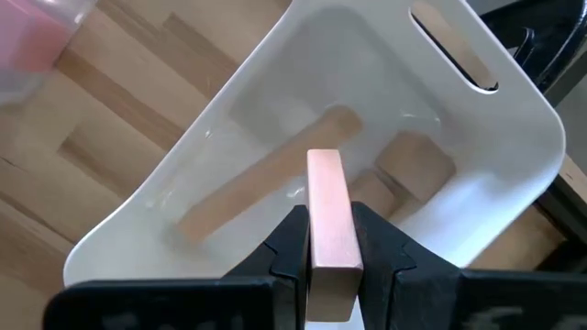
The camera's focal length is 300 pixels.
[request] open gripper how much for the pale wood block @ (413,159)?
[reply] It measures about 4.1 centimetres.
